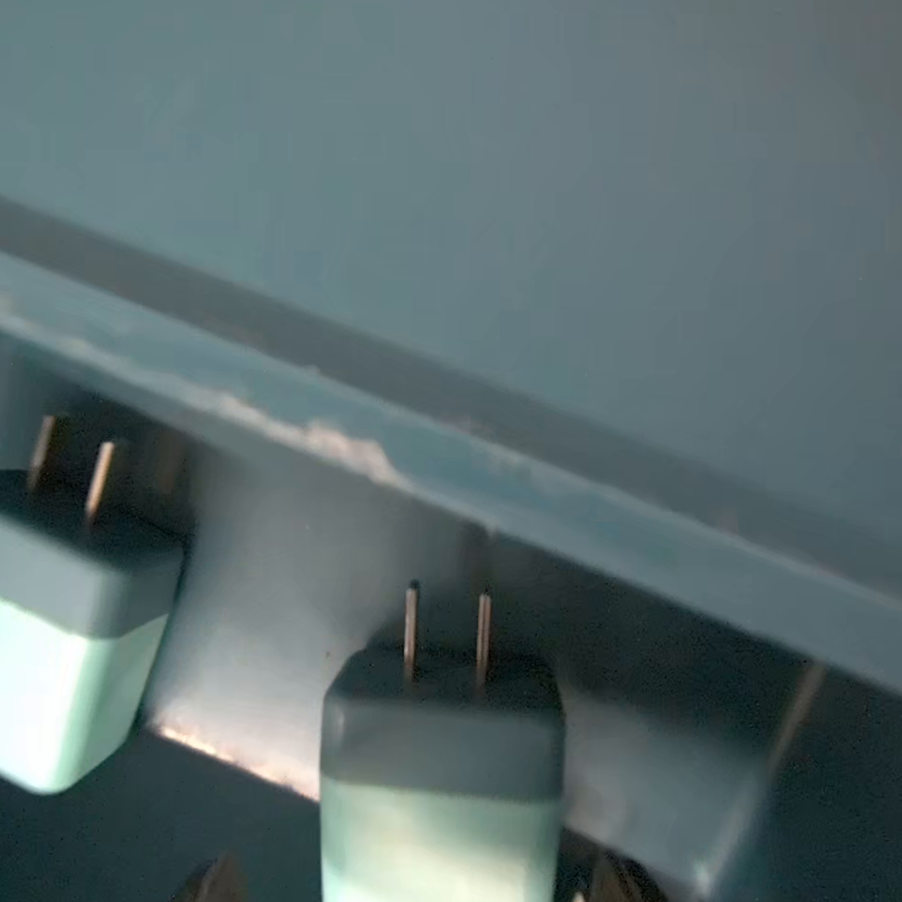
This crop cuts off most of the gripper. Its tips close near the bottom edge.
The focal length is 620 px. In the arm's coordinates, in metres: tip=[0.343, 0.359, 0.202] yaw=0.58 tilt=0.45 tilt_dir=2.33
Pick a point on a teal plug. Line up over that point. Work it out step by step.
Teal plug: at (437, 811)
Going straight down, the gripper lands at: (427, 877)
Gap right in the picture ≈ 0.002 m
Gap up in the picture ≈ 0.010 m
Picture right, in the arm's axes = (cos(yaw), sin(yaw)) = (cos(0.58), sin(0.58)) = (0.836, 0.548)
Picture up, in the arm's axes = (-sin(yaw), cos(yaw)) = (-0.548, 0.836)
Move = gap right · picture right + gap up · picture up = 0.002 · (0.836, 0.548) + 0.010 · (-0.548, 0.836) = (-0.004, 0.009) m
Goal = tip + move = (0.343, 0.359) + (-0.004, 0.009) = (0.339, 0.368) m
Distance to move = √((-0.004)² + 0.009²) = 0.010 m
Already lined up (within 0.02 m)? 0.010 < 0.02, so yes
